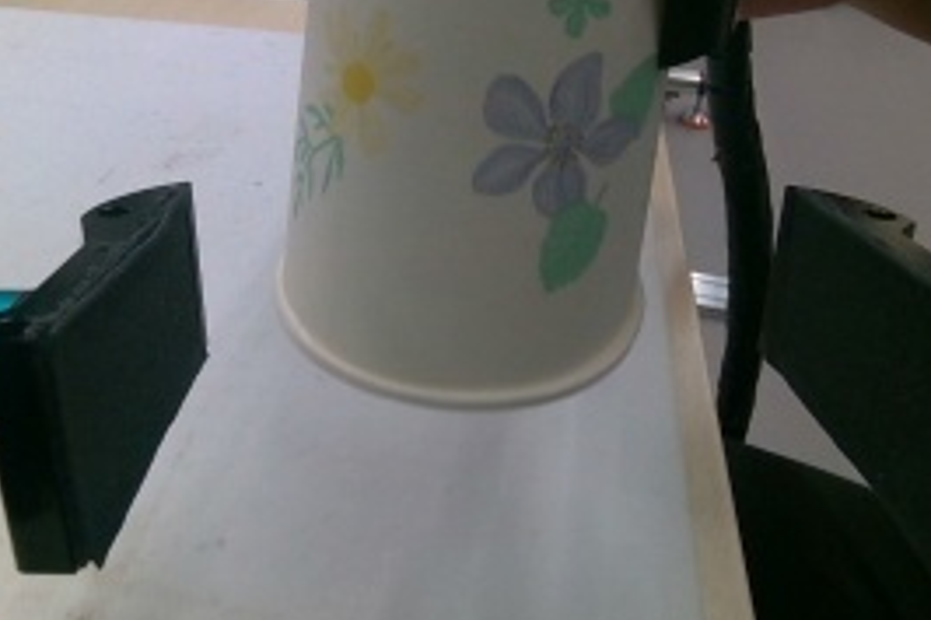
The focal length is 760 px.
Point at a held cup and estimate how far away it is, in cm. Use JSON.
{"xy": [470, 117], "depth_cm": 9.9}
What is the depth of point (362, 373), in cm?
11.5
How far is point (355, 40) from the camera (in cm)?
10.2
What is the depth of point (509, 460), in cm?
21.8
